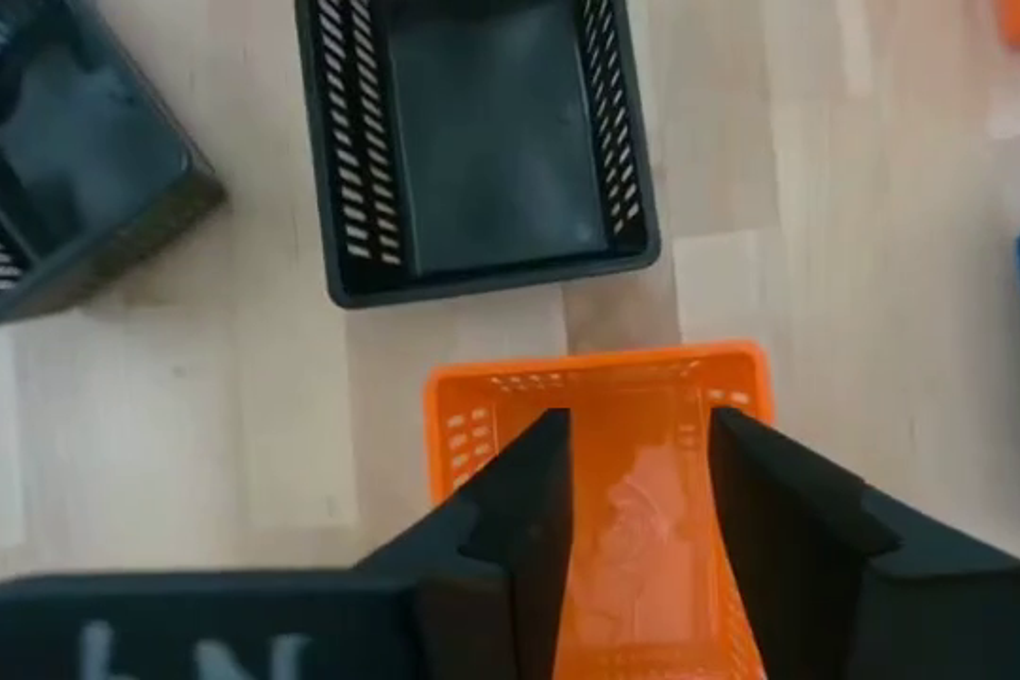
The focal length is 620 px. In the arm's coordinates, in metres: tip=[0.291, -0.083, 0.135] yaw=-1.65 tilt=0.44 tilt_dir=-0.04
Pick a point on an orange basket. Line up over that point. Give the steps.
Orange basket: pixel (599, 401)
Spot straight below the gripper: (620, 414)
Error right in the image: about -0.009 m
Error up in the image: about 0.005 m
Image right, in the arm's axes = (cos(yaw), sin(yaw)) = (cos(-1.65), sin(-1.65)) = (-0.079, -0.997)
Image up, in the arm's axes = (-sin(yaw), cos(yaw)) = (0.997, -0.079)
Move = error right * image right + error up * image up = -0.009 * (-0.079, -0.997) + 0.005 * (0.997, -0.079) = (0.006, 0.009) m
New position = tip + move = (0.291, -0.083) + (0.006, 0.009) = (0.297, -0.074) m
Length of the move = sqrt(0.006^2 + 0.009^2) = 0.011 m
Lined up before the move (within 0.02 m)? 0.011 < 0.02, so yes
